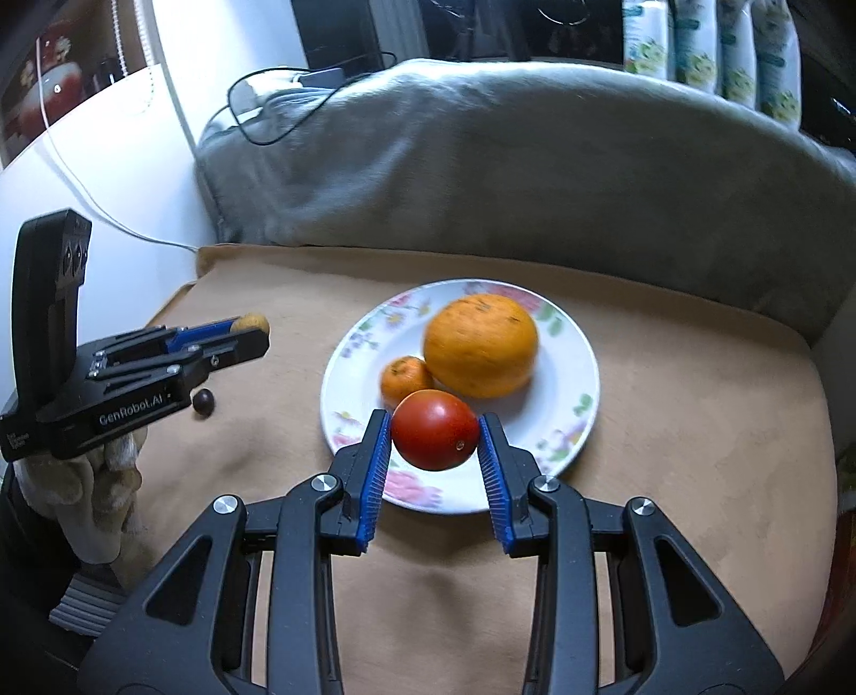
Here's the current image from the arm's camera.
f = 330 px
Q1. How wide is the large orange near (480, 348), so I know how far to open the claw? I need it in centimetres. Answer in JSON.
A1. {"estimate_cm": 6.8}

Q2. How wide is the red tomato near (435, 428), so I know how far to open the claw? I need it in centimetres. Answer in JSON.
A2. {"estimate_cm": 3.1}

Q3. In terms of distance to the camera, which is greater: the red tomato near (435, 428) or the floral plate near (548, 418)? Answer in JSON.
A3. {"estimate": "floral plate"}

